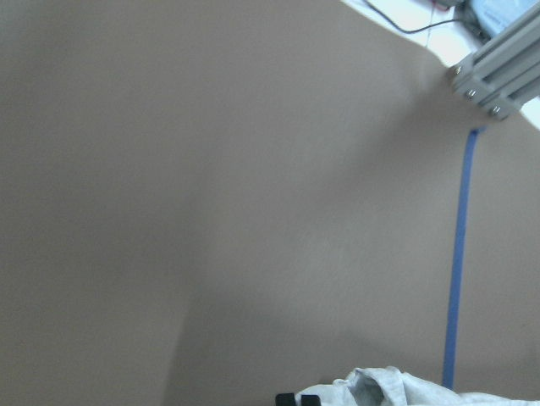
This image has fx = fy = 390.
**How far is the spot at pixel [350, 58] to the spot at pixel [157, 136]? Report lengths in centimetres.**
19.0

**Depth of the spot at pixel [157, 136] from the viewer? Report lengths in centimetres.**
25.7

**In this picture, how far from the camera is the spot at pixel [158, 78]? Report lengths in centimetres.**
27.1

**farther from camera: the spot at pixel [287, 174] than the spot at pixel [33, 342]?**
yes

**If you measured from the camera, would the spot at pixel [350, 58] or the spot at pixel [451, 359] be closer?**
spot at pixel [451, 359]

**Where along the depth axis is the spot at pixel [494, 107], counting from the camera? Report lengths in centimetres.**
37.6

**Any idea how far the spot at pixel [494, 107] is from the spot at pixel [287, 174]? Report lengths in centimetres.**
23.3

